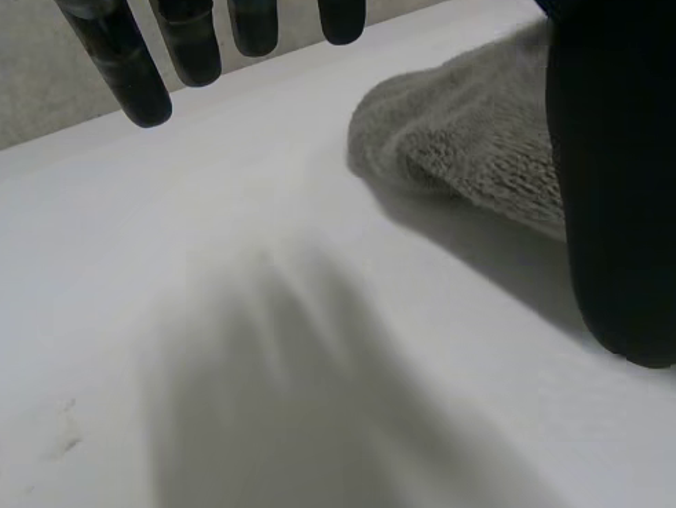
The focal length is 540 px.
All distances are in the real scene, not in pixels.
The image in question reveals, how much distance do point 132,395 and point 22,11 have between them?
23.67 inches

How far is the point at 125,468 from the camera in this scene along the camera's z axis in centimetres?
20.0

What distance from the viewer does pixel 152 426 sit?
0.703ft

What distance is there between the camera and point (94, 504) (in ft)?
0.623

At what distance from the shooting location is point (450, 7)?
792 millimetres

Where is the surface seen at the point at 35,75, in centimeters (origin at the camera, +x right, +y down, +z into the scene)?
(-36.8, -21.8, 66.8)

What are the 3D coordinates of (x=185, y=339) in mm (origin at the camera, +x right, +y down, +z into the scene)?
(-71, 40, 255)

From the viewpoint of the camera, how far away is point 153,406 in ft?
0.730

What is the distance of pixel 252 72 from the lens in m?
0.707

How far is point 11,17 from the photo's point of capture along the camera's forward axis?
0.636 meters

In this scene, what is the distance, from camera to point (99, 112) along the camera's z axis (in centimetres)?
70.9

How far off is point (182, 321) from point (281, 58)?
1.852ft

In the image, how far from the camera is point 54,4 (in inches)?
25.42

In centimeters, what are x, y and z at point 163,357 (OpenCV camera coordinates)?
(-7.9, 4.7, 24.8)
